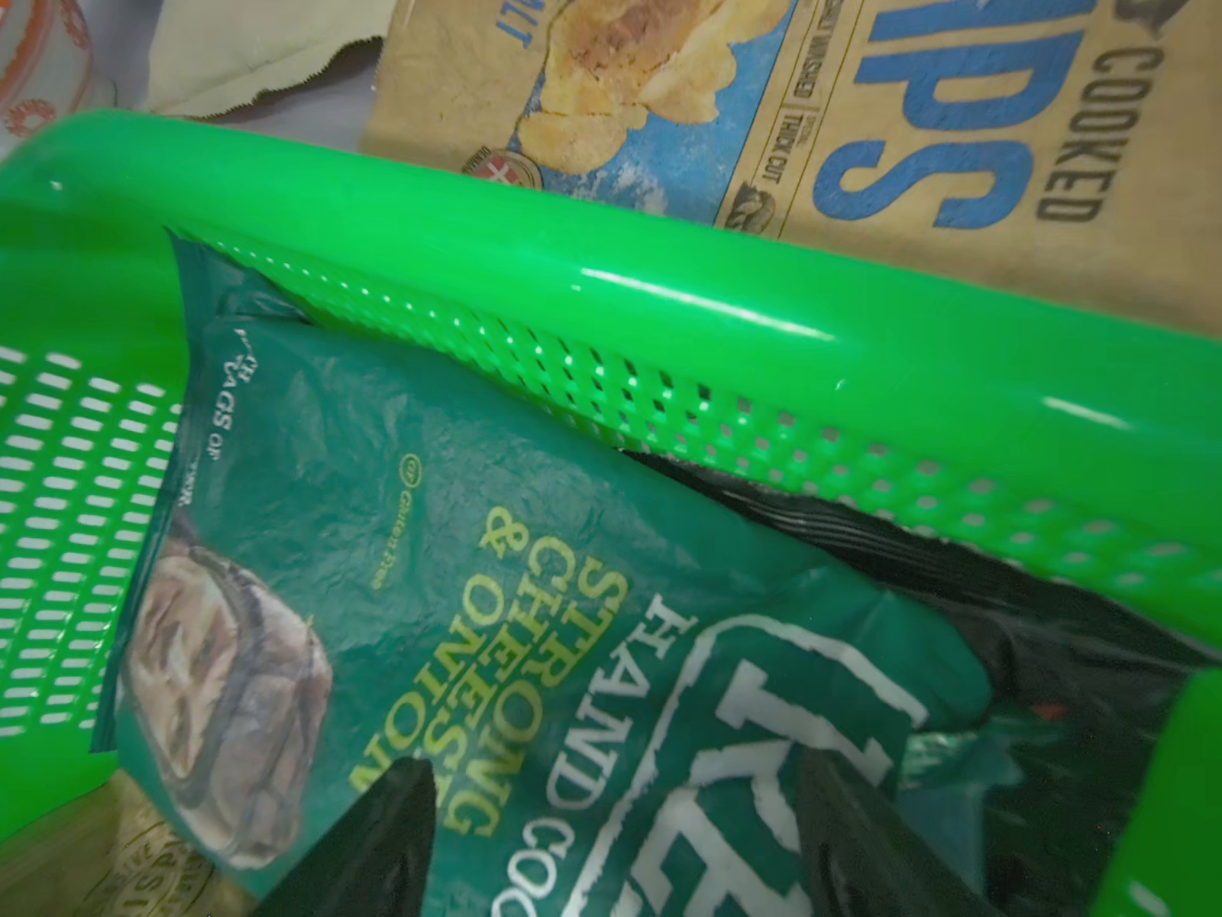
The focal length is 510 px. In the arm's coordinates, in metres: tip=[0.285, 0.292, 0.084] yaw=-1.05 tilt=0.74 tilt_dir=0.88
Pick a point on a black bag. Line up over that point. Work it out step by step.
Black bag: pixel (1001, 605)
Going straight down, the gripper lands at: (599, 751)
Error right in the picture: about 0.080 m
Error up in the picture: about 0.029 m
Picture right, in the arm's axes = (cos(yaw), sin(yaw)) = (cos(-1.05), sin(-1.05)) = (0.498, -0.867)
Picture up, in the arm's axes = (-sin(yaw), cos(yaw)) = (0.867, 0.498)
Move = error right * picture right + error up * picture up = 0.080 * (0.498, -0.867) + 0.029 * (0.867, 0.498) = (0.065, -0.055) m
Target = tip + move = (0.285, 0.292) + (0.065, -0.055) = (0.350, 0.237) m
Distance to move = sqrt(0.065^2 + (-0.055)^2) = 0.085 m
Lined up already (within 0.02 m)? 0.085 >= 0.02, so no
